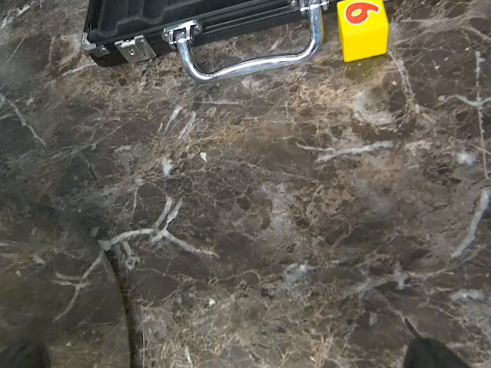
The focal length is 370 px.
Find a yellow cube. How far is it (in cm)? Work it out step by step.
Location: (362, 24)
Opposite edges: (339, 30), (388, 20)
Apparent size = √((388 − 339)² + (30 − 20)²) = 50 px
Physical size ≈ 3.0 cm
Depth = focal length × physical size ÷ apparent size = 370 × 3.0 ÷ 50 = 22.2 cm
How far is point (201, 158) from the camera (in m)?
0.266
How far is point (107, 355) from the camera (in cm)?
20.7
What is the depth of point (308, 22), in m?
0.258
